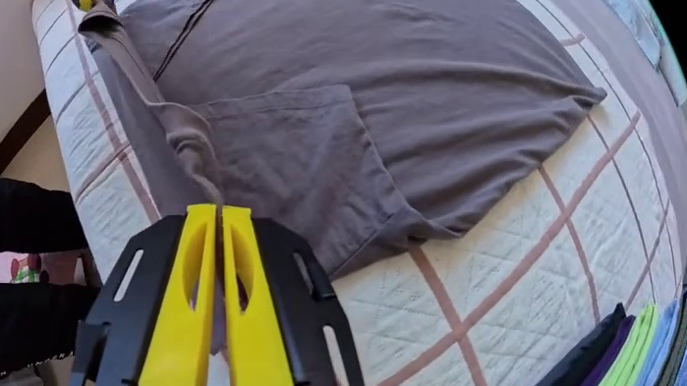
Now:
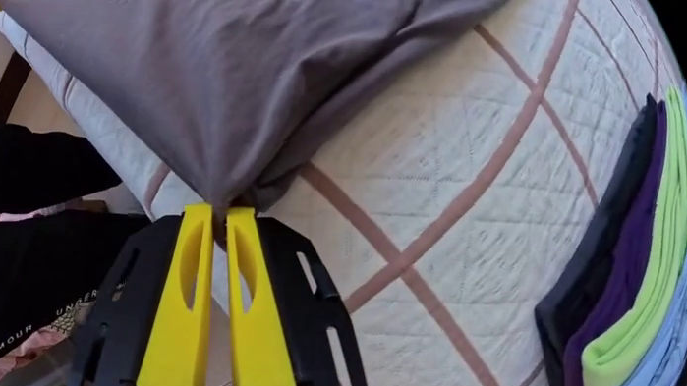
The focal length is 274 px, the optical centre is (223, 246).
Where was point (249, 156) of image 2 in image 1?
hidden
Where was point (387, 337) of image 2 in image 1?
out of view
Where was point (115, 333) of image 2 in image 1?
on the gripper
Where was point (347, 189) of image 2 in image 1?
hidden
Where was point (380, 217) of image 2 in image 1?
out of view
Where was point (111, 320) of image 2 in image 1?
on the gripper
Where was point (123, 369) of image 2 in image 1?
on the gripper
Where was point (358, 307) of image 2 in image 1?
out of view
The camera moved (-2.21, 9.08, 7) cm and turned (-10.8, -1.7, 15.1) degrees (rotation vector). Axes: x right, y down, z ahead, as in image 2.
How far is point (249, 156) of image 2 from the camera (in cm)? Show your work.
In image 1: hidden, so can't triangulate
Depth ≈ 14.6 cm
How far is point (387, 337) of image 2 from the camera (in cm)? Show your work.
In image 1: out of view, so can't triangulate
Depth ≈ 15.6 cm
